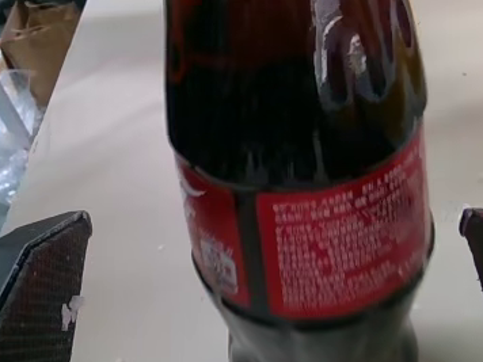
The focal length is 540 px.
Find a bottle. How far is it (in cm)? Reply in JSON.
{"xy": [297, 79], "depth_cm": 8.7}
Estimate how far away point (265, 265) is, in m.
0.103
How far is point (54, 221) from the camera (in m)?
0.089
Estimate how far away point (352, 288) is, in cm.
10.5
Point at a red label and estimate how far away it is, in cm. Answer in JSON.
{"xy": [345, 244], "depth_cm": 9.9}
